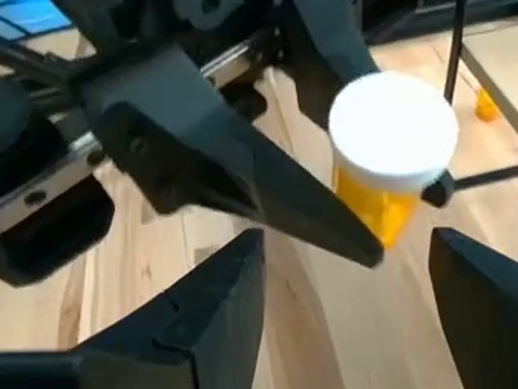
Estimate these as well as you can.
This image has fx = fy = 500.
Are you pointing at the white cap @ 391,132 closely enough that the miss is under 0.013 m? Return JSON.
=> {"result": false}
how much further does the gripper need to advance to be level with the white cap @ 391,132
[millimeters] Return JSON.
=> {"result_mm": 9}
